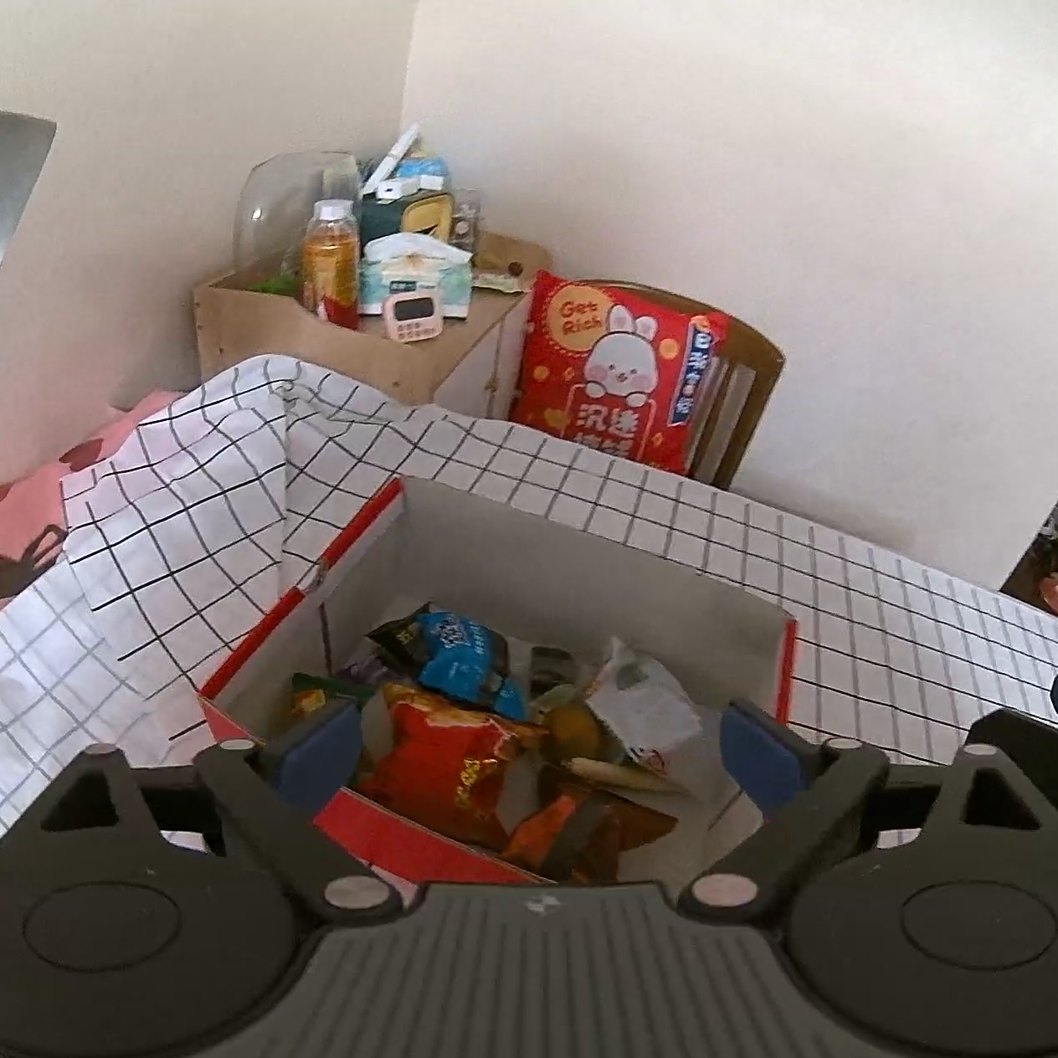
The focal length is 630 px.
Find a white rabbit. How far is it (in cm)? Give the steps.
Pixel: (620, 364)
Edges: (594, 346), (656, 371)
Span in pixels = √((656 − 594)² + (371 − 346)²) = 67 px
True span ≈ 11.5 cm
Depth = focal length × true span ÷ span in pixels = 630 × 11.5 ÷ 67 = 108.1 cm
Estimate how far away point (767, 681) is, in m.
0.368
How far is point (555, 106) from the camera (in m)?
0.905
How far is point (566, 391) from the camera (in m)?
1.063
